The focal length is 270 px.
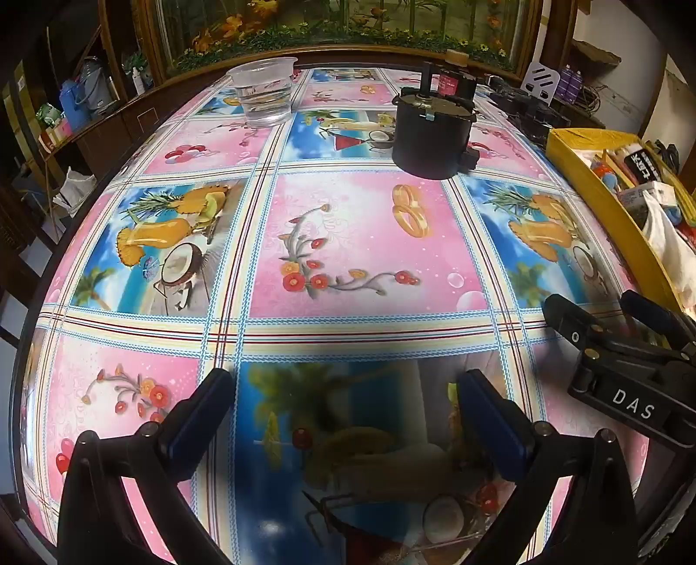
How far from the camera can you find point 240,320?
12.9 centimetres

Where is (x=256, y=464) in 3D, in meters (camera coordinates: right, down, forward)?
(-0.039, 0.074, 0.093)

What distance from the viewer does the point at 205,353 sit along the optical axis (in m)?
0.118

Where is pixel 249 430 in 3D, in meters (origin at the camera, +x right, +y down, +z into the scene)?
(-0.043, 0.061, 0.101)

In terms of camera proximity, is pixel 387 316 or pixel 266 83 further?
pixel 266 83

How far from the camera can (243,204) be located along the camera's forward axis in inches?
6.87

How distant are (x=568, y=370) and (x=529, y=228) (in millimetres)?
111

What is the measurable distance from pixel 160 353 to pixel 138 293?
49 mm

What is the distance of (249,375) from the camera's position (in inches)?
4.50

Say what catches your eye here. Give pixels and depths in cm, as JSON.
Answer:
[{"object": "patterned tablecloth", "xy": [348, 244], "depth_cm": 15.5}, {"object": "black cylinder", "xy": [431, 131], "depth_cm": 15.6}]

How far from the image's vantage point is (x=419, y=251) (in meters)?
0.152

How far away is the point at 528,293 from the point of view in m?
0.138

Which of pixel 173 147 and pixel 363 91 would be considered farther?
pixel 363 91

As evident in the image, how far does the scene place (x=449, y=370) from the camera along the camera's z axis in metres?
0.116

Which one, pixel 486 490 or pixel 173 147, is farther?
pixel 173 147

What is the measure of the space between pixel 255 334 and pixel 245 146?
200 millimetres

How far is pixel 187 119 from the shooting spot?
25.9 cm

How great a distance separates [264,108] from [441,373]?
0.292 m
